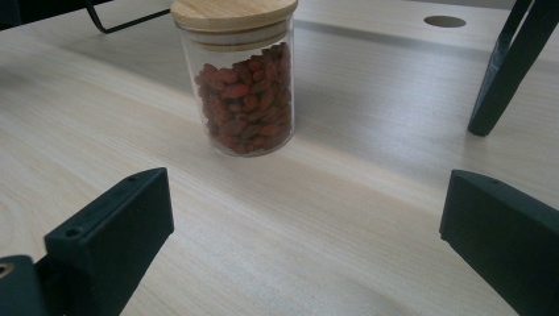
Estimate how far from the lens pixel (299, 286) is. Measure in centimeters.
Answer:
Around 16.8 cm.
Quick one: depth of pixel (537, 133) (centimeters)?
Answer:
Around 26.0 cm.
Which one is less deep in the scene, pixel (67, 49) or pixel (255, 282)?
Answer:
Pixel (255, 282).
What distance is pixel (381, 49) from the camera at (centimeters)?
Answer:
Around 41.5 cm.
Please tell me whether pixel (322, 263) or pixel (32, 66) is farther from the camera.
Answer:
Pixel (32, 66).
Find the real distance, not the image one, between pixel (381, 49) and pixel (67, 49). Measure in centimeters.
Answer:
Around 50.9 cm.
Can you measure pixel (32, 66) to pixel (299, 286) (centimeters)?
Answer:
Around 51.1 cm.
